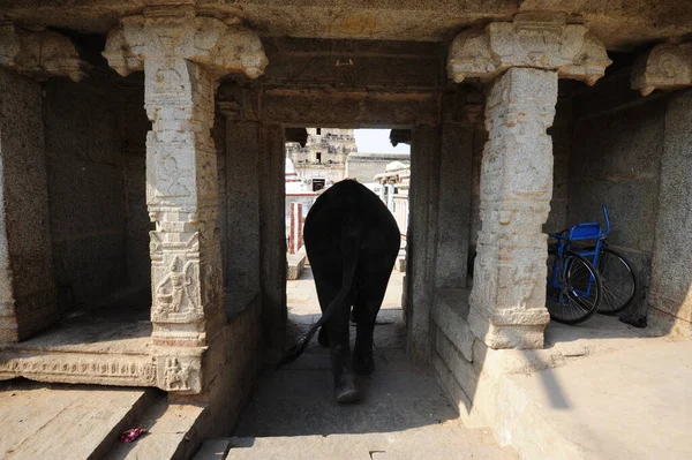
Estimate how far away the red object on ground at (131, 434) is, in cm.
212.5
